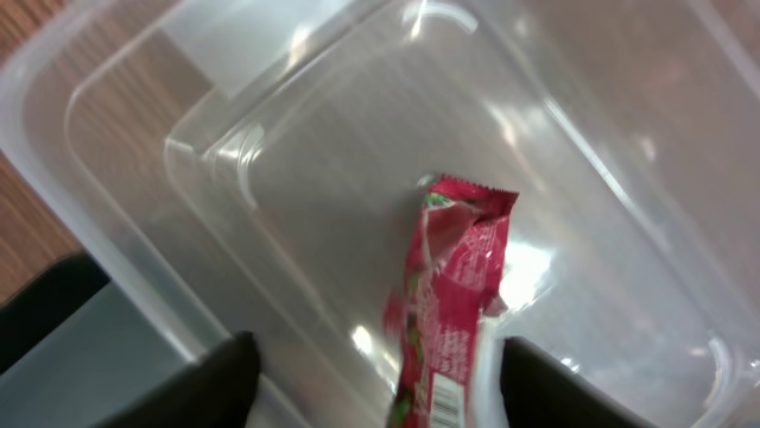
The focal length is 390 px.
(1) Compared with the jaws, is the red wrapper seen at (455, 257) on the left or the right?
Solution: Looks like right.
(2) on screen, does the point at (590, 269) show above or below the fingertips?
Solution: In the photo, the point at (590, 269) is above the fingertips.
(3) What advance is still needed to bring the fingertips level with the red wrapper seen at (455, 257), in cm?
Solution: 5.6 centimetres forward.
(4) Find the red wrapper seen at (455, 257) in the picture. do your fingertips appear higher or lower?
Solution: In the picture, the fingertips appear lower than the red wrapper seen at (455, 257).
